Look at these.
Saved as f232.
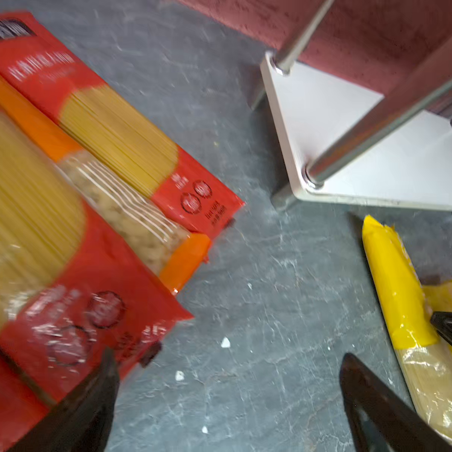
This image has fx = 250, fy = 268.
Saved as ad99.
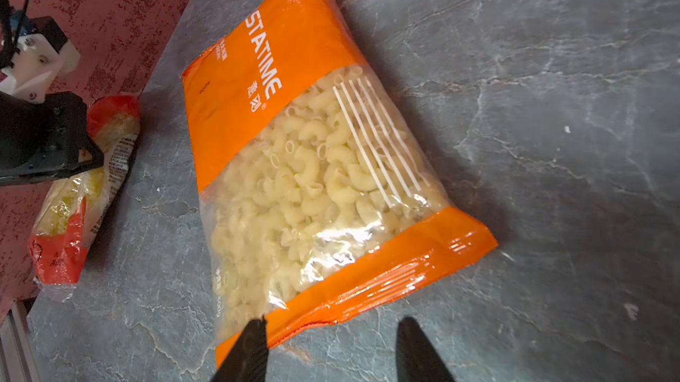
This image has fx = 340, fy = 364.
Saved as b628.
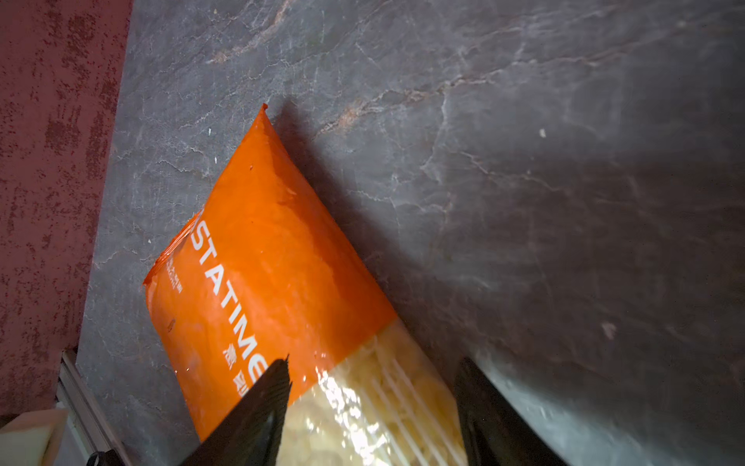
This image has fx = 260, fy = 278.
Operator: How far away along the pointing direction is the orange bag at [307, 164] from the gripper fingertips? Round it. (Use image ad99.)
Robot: About 13 cm.
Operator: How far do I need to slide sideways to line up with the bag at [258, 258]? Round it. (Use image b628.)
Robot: Left: 6 cm.
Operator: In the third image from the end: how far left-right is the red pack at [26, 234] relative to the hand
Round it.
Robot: Left: 12 cm.
